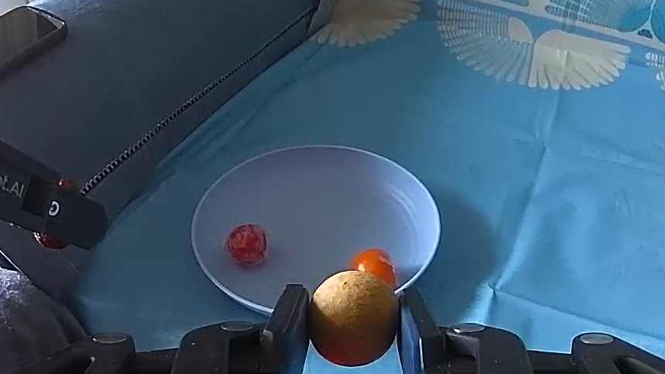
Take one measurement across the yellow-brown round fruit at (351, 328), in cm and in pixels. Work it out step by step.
Real size ≈ 2.2 cm
Edges: (349, 365), (356, 271)
Size in the image = √((356 - 349)² + (365 - 271)²) = 94 px
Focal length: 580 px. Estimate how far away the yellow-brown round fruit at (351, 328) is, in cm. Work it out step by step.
Distance = focal length × real size / size in the image = 580 × 2.2 / 94 = 13.6 cm
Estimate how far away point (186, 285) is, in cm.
43.3
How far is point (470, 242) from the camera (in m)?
0.479
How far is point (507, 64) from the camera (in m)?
0.716
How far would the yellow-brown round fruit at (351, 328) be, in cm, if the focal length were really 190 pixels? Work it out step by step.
Distance = focal length × real size / size in the image = 190 × 2.2 / 94 = 4.4 cm
